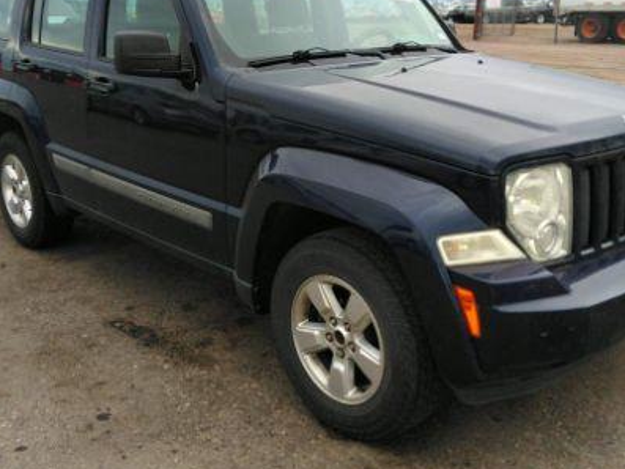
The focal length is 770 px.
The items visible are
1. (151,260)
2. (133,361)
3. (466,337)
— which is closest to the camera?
(466,337)

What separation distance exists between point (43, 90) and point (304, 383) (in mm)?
2444

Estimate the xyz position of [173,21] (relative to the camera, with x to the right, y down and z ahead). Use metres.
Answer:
(-0.63, -0.98, 3.44)

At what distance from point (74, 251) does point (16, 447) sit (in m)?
2.22

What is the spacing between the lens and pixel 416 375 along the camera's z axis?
2587 millimetres

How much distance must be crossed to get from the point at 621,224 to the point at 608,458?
849mm

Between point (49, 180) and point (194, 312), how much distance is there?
1269mm

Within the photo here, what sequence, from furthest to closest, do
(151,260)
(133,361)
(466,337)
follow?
1. (151,260)
2. (133,361)
3. (466,337)

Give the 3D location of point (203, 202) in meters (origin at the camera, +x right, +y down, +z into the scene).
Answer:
(-0.48, -0.14, 3.38)

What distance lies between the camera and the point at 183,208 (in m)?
3.49

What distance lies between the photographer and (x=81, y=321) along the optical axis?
395 centimetres

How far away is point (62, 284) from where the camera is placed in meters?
4.43

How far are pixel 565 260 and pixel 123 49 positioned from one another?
1.91m

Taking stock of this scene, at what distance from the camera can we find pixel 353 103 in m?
2.79

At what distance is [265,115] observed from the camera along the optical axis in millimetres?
2988

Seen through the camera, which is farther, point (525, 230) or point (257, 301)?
point (257, 301)

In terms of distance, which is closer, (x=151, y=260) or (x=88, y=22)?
(x=88, y=22)

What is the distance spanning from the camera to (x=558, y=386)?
3287 mm

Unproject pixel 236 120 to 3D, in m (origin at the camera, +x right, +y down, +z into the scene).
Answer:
(-0.31, -0.47, 3.11)

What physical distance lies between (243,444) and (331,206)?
0.98m

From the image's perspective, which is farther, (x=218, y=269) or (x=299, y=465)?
(x=218, y=269)

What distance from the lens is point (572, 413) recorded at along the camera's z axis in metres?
3.12

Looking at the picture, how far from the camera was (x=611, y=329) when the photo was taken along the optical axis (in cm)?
253
